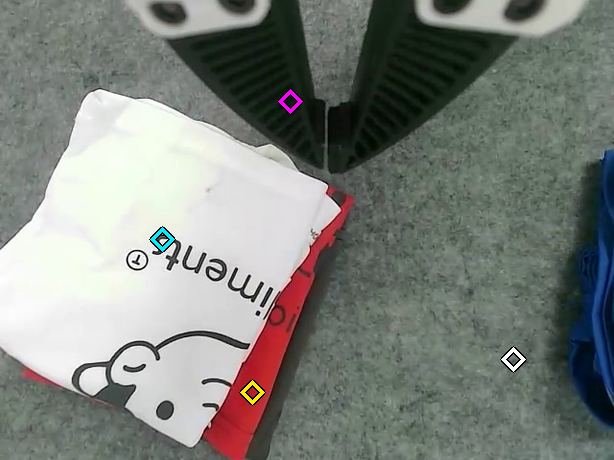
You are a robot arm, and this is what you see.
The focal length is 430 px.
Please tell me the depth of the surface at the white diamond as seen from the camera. It's 255mm away.
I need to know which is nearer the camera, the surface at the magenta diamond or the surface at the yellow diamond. The surface at the magenta diamond is nearer.
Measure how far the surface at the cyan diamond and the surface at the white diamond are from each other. Just about 215mm.
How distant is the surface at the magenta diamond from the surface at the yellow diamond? Roughly 194mm in a straight line.
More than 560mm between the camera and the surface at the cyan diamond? No
